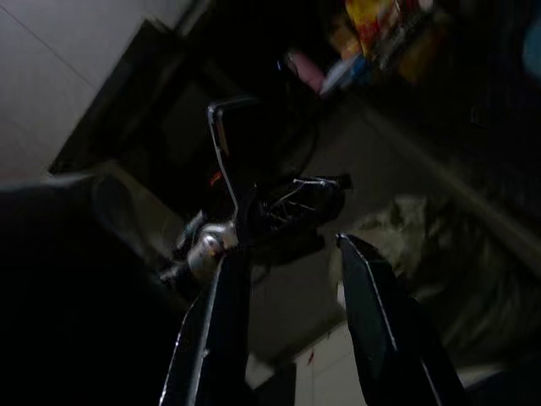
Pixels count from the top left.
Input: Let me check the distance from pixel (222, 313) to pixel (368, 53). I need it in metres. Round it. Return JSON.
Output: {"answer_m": 0.85}
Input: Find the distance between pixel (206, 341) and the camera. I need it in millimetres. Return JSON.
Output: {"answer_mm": 70}
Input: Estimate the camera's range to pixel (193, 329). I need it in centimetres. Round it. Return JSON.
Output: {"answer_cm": 7}
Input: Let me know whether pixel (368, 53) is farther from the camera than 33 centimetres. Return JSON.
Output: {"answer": true}
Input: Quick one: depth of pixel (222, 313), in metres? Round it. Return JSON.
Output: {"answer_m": 0.08}
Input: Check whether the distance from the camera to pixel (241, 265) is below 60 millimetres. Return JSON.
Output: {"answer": false}
